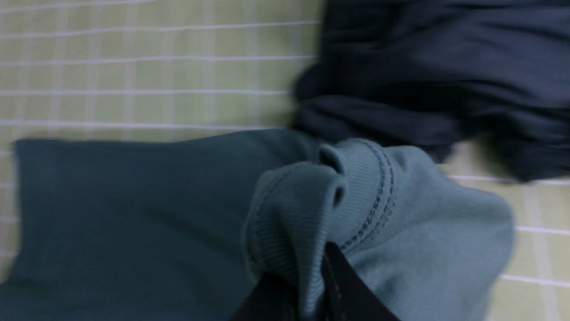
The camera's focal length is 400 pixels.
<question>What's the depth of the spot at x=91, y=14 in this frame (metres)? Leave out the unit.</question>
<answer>0.494</answer>
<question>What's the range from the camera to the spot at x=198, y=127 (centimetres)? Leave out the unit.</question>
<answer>42.2</answer>
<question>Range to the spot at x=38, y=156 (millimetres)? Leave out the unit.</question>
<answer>453</answer>
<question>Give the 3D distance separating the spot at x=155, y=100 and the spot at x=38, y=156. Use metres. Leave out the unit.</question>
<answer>0.147</answer>
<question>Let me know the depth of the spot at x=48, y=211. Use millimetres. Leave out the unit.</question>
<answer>428</answer>
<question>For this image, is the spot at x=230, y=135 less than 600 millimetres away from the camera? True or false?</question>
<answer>True</answer>
